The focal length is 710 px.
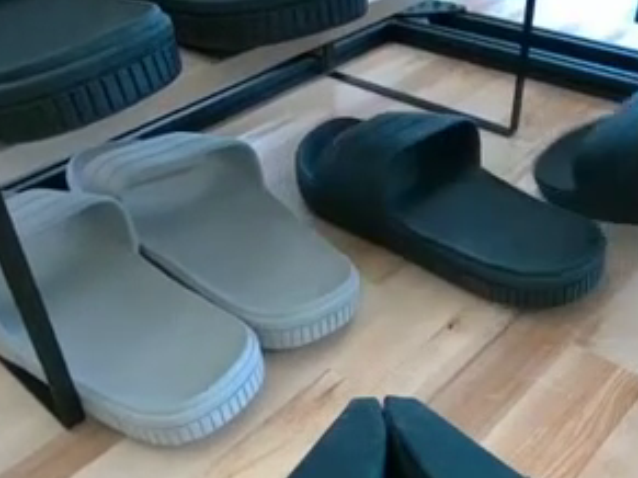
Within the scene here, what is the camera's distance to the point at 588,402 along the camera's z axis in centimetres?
34.8

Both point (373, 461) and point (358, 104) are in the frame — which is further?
point (358, 104)

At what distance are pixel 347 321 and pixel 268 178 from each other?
0.615 ft

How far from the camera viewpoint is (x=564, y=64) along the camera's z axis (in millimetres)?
659

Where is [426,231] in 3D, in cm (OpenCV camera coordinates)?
(6.5, -0.4, 43.1)

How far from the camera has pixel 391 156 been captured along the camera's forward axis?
17.95 inches

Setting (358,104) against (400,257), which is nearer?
(400,257)

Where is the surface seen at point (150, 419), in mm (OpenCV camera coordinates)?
(-79, 85, 325)

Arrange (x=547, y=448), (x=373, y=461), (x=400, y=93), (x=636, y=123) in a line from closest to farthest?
(x=373, y=461)
(x=547, y=448)
(x=636, y=123)
(x=400, y=93)

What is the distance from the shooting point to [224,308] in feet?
1.262

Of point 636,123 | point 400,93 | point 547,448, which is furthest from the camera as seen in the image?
point 400,93

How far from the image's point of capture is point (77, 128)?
26.3 centimetres

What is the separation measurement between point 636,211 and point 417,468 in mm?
343

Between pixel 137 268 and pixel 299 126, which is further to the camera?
pixel 299 126

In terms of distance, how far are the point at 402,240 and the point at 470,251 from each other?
45 millimetres

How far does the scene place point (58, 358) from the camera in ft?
1.070

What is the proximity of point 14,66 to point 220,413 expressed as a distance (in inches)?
6.75

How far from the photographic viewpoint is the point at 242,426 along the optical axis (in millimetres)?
346

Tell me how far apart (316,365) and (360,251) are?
0.356 ft

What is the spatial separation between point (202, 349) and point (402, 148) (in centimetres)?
19.1

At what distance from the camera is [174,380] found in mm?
335

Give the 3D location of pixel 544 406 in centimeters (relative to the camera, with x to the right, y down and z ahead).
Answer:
(11.3, 8.4, 34.8)

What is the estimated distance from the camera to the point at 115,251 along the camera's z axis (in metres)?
0.424
